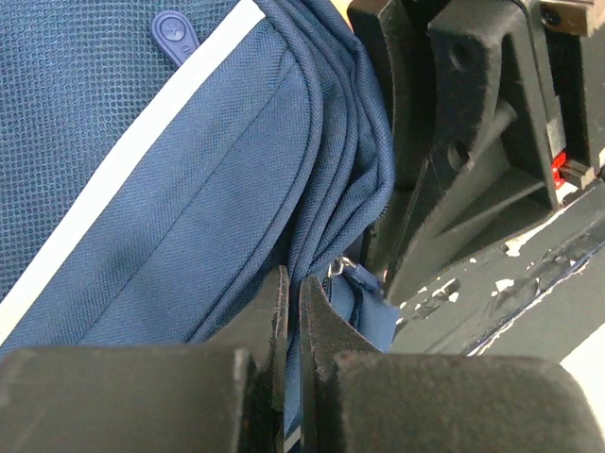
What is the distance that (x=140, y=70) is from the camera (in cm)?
14.5

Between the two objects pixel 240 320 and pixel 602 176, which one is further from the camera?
pixel 602 176

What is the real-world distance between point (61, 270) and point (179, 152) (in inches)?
2.18

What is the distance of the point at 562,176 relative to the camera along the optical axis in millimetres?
160

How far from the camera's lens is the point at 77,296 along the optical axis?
136mm

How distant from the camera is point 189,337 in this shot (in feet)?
0.470

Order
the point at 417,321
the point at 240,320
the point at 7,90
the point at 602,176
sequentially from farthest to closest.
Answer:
1. the point at 602,176
2. the point at 417,321
3. the point at 7,90
4. the point at 240,320

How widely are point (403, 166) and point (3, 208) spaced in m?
0.148

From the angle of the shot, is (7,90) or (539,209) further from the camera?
(539,209)

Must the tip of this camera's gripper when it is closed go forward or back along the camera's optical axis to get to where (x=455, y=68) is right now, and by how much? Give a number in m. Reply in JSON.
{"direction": "back", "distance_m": 0.033}

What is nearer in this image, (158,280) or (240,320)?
(240,320)

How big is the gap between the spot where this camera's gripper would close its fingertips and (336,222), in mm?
26

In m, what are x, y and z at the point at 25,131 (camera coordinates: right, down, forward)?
(-0.097, -0.033, 0.140)

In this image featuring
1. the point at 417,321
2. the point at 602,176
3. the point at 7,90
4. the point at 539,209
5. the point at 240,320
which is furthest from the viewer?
the point at 602,176

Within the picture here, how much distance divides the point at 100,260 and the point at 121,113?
2.07 inches

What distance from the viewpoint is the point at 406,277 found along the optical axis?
0.564ft

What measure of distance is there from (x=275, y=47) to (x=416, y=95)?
0.177ft

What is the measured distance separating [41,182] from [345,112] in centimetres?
11.2

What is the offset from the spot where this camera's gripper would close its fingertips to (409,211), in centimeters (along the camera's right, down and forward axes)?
(4.5, -2.6, 1.2)

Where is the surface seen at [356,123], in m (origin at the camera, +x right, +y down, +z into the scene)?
(0.020, -0.039, 0.153)

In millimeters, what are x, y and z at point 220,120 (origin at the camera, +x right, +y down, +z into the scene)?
(-28, -37, 141)

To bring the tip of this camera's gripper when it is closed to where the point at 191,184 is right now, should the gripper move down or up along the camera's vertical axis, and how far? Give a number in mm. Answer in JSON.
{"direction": "up", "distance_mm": 35}

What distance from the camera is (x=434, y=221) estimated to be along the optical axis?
0.156 meters

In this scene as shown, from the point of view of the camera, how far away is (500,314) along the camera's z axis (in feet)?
1.019

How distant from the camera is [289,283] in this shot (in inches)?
5.50

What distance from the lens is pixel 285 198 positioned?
0.141 m

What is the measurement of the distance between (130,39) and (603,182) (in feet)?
1.210
